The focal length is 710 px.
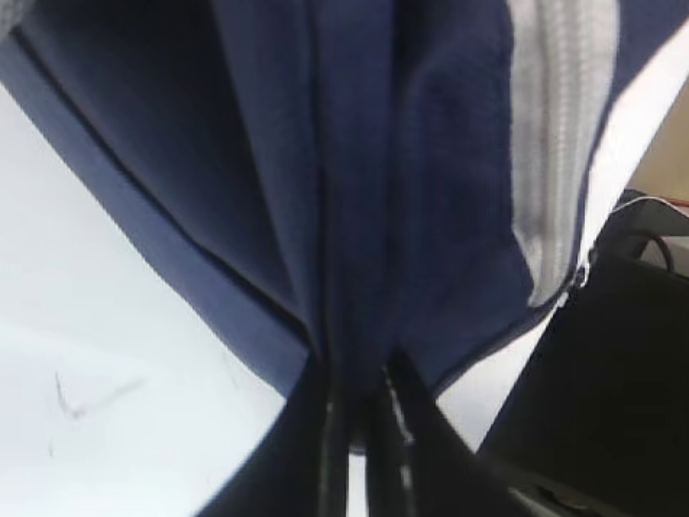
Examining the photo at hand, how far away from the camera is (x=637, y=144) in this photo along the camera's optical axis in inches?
12.12

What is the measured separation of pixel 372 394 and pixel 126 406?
0.209 metres

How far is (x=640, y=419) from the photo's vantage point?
67.7 cm

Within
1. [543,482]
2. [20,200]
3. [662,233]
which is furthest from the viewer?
[662,233]

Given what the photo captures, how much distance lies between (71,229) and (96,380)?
60 millimetres

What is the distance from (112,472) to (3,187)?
0.120 meters

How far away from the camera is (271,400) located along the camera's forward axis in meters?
0.293

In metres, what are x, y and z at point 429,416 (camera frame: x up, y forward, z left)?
(-0.021, 0.095, -0.011)

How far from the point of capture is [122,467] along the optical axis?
28.7cm

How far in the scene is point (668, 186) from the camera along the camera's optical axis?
108.2 cm

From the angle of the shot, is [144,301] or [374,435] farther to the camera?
[144,301]

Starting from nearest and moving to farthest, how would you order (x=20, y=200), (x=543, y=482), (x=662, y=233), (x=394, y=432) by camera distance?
(x=394, y=432) < (x=20, y=200) < (x=543, y=482) < (x=662, y=233)

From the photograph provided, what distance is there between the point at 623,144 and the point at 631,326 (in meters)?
0.455

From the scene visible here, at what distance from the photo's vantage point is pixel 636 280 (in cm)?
77.1

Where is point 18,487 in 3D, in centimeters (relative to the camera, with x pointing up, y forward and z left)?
(-8.8, 28.4, 12.6)

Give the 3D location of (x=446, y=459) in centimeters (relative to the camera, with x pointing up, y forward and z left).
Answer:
(-2.3, 8.5, -1.2)

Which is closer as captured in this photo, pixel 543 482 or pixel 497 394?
pixel 497 394

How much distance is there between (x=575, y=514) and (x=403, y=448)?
75.1 centimetres

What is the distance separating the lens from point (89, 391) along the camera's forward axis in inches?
11.25

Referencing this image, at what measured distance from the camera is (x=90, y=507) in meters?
0.286

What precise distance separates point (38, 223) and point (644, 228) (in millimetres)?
806

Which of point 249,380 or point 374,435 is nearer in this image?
point 374,435

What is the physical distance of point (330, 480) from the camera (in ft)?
0.274
